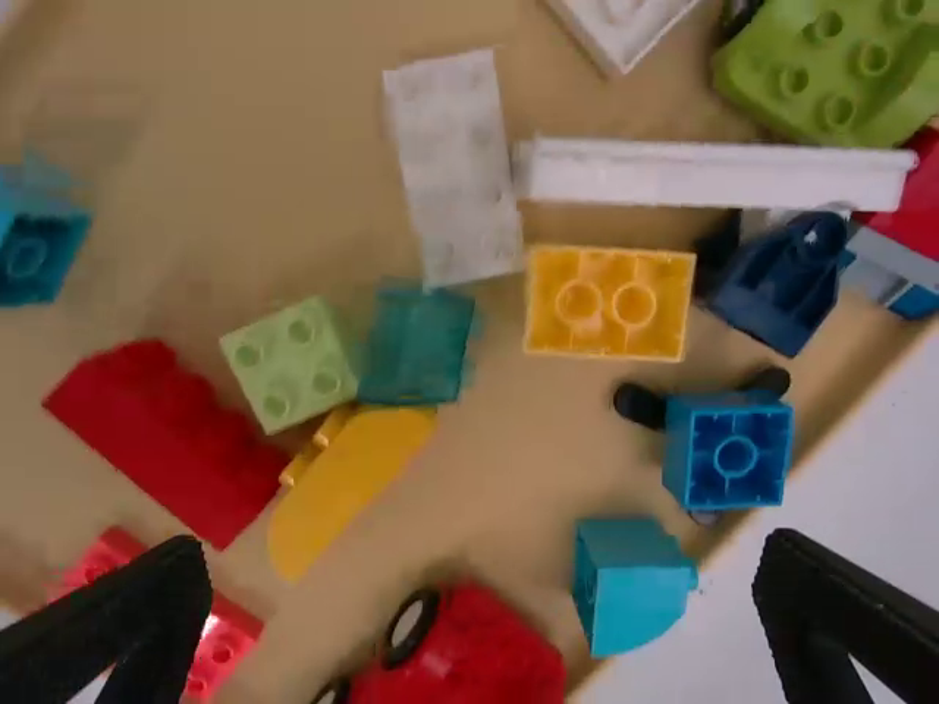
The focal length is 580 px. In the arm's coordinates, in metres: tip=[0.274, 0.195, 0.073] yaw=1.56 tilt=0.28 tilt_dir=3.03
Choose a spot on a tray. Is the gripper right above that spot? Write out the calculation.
Tray: pixel (514, 456)
Where the gripper would land: (475, 404)
Error right in the image: about 0.013 m
Error up in the image: about -0.020 m
Image right, in the arm's axes = (cos(yaw), sin(yaw)) = (cos(1.56), sin(1.56)) = (0.011, 1.000)
Image up, in the arm's axes = (-sin(yaw), cos(yaw)) = (-1.000, 0.011)
Move = error right * image right + error up * image up = 0.013 * (0.011, 1.000) + (-0.020) * (-1.000, 0.011) = (0.020, 0.013) m
Goal = tip + move = (0.274, 0.195) + (0.020, 0.013) = (0.294, 0.208) m
Distance to move = sqrt(0.020^2 + 0.013^2) = 0.024 m
Lined up (within 0.02 m)? 0.024 >= 0.02, so no
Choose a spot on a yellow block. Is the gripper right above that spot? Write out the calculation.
Yellow block: pixel (609, 304)
Where the gripper would land: (475, 404)
Error right in the image: about 0.039 m
Error up in the image: about 0.036 m
Image right, in the arm's axes = (cos(yaw), sin(yaw)) = (cos(1.56), sin(1.56)) = (0.011, 1.000)
Image up, in the arm's axes = (-sin(yaw), cos(yaw)) = (-1.000, 0.011)
Move = error right * image right + error up * image up = 0.039 * (0.011, 1.000) + 0.036 * (-1.000, 0.011) = (-0.036, 0.039) m
Goal = tip + move = (0.274, 0.195) + (-0.036, 0.039) = (0.238, 0.234) m
Distance to move = sqrt((-0.036)^2 + 0.039^2) = 0.053 m
Lined up (within 0.02 m)? 0.053 >= 0.02, so no
